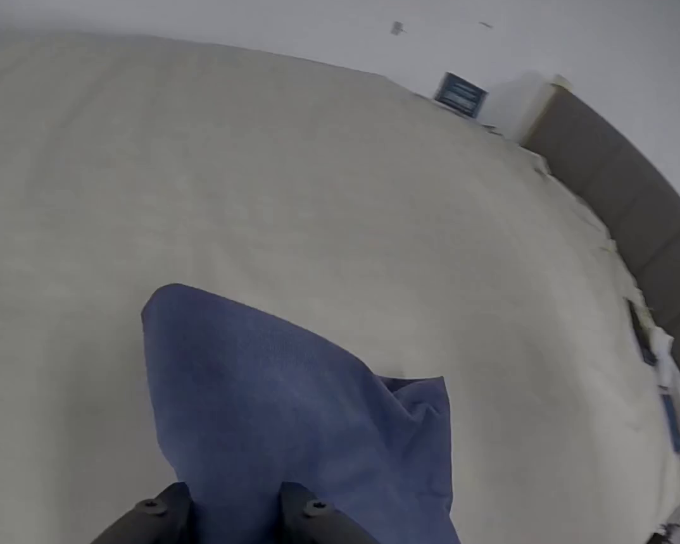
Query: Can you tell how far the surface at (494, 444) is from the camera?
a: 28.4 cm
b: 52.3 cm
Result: a
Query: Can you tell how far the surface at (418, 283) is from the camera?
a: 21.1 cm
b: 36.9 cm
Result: b
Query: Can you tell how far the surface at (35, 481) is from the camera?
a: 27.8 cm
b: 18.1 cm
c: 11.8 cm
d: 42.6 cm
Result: c
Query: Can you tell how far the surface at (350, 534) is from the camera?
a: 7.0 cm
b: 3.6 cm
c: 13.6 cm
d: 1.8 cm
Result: a
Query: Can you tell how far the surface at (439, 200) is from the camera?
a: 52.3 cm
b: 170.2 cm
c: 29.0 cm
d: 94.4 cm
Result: a
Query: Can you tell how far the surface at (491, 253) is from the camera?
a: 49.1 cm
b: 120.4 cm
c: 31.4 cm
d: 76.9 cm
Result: a
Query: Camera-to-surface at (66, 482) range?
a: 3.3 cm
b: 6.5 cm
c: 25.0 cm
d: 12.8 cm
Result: d
